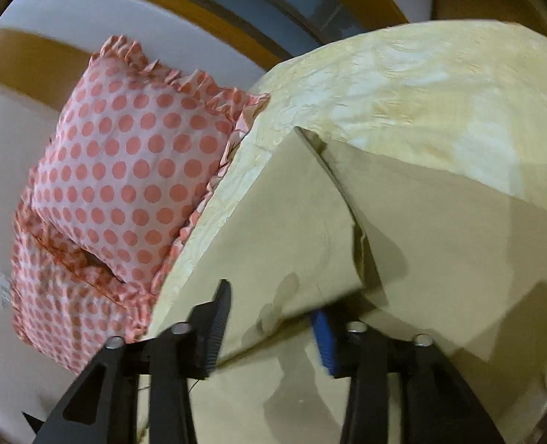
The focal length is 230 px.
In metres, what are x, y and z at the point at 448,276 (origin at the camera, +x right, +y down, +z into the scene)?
(0.068, 0.020, 0.067)

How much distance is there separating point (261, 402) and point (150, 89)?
1.262 ft

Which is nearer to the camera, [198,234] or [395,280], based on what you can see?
[395,280]

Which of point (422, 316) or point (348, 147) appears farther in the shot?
point (348, 147)

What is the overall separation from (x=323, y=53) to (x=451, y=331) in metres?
0.32

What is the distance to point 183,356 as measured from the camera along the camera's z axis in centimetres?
6.5

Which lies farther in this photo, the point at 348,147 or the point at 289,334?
the point at 348,147

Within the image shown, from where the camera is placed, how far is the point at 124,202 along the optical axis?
285 millimetres

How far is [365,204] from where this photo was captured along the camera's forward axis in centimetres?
11.4

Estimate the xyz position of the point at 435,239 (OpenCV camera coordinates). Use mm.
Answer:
(67, 7, 77)

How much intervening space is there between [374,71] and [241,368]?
0.25m

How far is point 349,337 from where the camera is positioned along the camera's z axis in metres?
0.07

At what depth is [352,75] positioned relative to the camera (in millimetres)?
167

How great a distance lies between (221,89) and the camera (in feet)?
1.10

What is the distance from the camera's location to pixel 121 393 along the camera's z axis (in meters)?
0.04

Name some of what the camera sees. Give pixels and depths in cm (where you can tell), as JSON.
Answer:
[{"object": "pant leg", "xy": [291, 223]}, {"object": "pale yellow bedspread", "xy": [417, 79], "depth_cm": 10.9}]

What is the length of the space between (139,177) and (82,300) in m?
0.34

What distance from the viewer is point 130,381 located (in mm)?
52
